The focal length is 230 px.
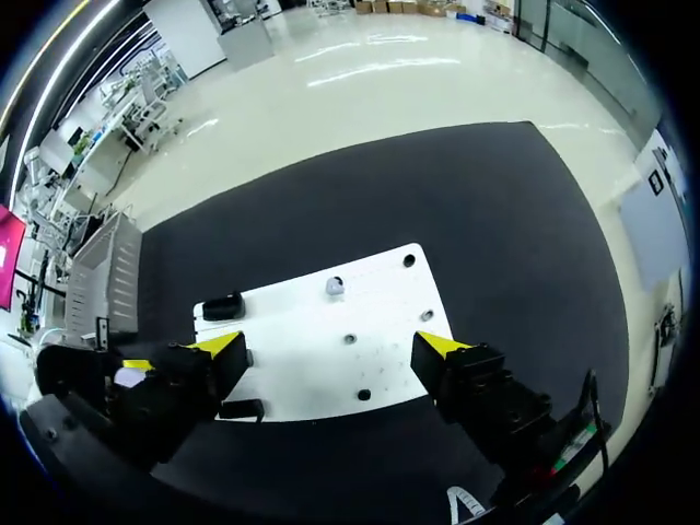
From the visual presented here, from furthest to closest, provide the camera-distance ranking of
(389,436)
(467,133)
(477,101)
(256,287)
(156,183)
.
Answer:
1. (156,183)
2. (477,101)
3. (467,133)
4. (256,287)
5. (389,436)

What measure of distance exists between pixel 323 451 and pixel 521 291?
285 millimetres

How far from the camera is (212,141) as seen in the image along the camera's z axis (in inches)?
69.15

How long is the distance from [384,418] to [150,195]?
8.454 ft

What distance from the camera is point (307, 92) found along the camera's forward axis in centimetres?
175.5

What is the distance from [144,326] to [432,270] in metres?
0.443

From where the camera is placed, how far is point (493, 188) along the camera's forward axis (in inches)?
10.19

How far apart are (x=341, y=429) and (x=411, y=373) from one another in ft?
0.307

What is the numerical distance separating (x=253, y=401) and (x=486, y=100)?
214.2 cm

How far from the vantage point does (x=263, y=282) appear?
267 mm

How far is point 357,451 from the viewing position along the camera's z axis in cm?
17.7

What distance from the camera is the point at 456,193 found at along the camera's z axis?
10.49 inches

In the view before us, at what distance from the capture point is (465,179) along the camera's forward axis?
0.891 ft

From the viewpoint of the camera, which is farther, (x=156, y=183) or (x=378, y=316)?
(x=156, y=183)

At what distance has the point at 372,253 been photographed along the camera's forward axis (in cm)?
25.7

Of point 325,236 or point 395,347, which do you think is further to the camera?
point 325,236

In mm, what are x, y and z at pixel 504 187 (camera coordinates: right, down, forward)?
(238, -97, 256)

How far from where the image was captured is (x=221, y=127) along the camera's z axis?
1.829m

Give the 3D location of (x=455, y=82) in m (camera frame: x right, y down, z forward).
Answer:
(1.016, -1.484, 1.373)

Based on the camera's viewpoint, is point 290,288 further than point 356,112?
No

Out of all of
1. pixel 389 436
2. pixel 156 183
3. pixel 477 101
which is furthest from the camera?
pixel 156 183

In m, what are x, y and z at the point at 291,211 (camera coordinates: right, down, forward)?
(-0.060, -0.058, 0.299)

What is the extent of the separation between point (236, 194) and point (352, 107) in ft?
5.192
